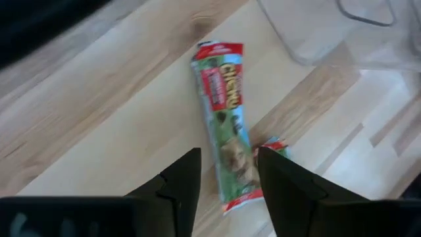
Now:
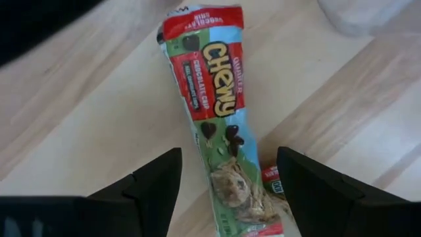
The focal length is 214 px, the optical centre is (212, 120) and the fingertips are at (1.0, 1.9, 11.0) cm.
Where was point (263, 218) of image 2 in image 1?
[252, 181]
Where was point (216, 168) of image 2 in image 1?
[225, 143]
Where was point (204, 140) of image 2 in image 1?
[218, 123]
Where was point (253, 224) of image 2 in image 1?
[246, 186]
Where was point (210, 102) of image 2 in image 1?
[224, 99]
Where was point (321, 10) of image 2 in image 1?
[285, 48]
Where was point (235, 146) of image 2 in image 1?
[236, 130]
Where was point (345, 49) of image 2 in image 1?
[297, 73]
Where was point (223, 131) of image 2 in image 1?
[230, 118]
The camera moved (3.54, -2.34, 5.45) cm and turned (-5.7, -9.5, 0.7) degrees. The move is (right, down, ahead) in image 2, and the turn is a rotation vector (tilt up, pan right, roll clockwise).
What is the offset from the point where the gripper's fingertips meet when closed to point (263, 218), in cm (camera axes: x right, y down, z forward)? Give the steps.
Same point in image 1: (252, 181)
Lens distortion: small
Without the rotation = (252, 181) rotated by (5.7, 9.5, -0.7) degrees = (290, 160)
Shift in y = 160 - 218 = -58 px
Pixels from centre = 160 - 120 = 40 px
Depth = (focal length * move down - pixels from centre * move ahead) / shift = (214 * (-2.34) - 40 * 5.45) / (-58) = (-500.76 - 218) / (-58) = -718.76 / (-58) = 12.4 cm
Right of the camera = (x - centre x) * depth / focal length = (263 - 212) * 12.4 / 214 = 3.0 cm
Down from the camera = (y - centre y) * depth / focal length = (218 - 120) * 12.4 / 214 = 5.7 cm
From the fingertips = (right, down, depth) - fingertips = (3.0, 5.7, 12.4) - (1.0, 1.9, 11.0) = (2.0, 3.8, 1.4) cm
Between the fingers? no
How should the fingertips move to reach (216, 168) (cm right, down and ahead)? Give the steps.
Same point in image 1: (225, 143)
Lens distortion: small
Without the rotation = (225, 143) rotated by (5.7, 9.5, -0.7) degrees = (261, 121)
Shift in y = 121 - 168 = -47 px
Pixels from centre = 121 - 120 = 1 px
Depth = (focal length * move down - pixels from centre * move ahead) / shift = (214 * (-2.34) - 1 * 5.45) / (-47) = (-500.76 - 5.45) / (-47) = -506.21 / (-47) = 10.8 cm
Right of the camera = (x - centre x) * depth / focal length = (216 - 212) * 10.8 / 214 = 0.2 cm
Down from the camera = (y - centre y) * depth / focal length = (168 - 120) * 10.8 / 214 = 2.4 cm
From the fingertips = (right, down, depth) - fingertips = (0.2, 2.4, 10.8) - (1.0, 1.9, 11.0) = (-0.8, 0.5, -0.2) cm
Between the fingers? yes
